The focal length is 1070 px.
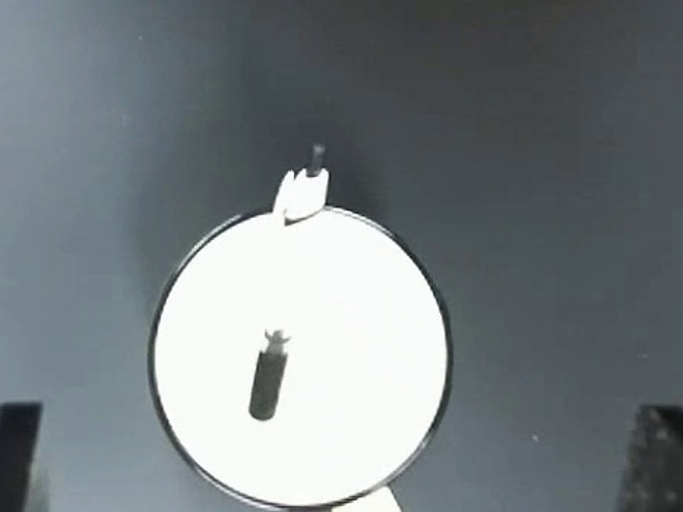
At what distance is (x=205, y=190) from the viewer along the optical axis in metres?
0.419

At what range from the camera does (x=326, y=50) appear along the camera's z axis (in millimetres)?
431

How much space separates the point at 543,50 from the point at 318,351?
170mm

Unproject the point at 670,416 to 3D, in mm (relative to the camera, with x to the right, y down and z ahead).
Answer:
(45, 23, 162)

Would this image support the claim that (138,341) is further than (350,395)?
Yes

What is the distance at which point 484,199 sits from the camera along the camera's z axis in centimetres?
44.3

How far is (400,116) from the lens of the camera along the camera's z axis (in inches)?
17.19

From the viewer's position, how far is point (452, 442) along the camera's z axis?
1.430 feet

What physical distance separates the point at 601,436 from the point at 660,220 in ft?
0.292

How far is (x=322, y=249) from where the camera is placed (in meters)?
0.343

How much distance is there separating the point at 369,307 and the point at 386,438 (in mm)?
42

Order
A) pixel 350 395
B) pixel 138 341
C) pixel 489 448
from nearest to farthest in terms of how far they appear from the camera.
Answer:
1. pixel 350 395
2. pixel 138 341
3. pixel 489 448

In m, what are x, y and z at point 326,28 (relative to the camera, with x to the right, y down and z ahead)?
(-0.007, -0.089, 0.432)

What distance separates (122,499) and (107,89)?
0.160 m

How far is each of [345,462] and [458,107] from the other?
0.163m

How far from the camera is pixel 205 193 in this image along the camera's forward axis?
0.419 meters

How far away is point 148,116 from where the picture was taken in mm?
415

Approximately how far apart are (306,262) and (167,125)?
0.107m

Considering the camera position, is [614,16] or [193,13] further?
[614,16]

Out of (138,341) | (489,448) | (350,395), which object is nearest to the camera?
(350,395)

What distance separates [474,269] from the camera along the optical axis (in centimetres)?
44.1

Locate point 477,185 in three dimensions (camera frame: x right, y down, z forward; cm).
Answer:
(5.1, -2.7, 44.2)
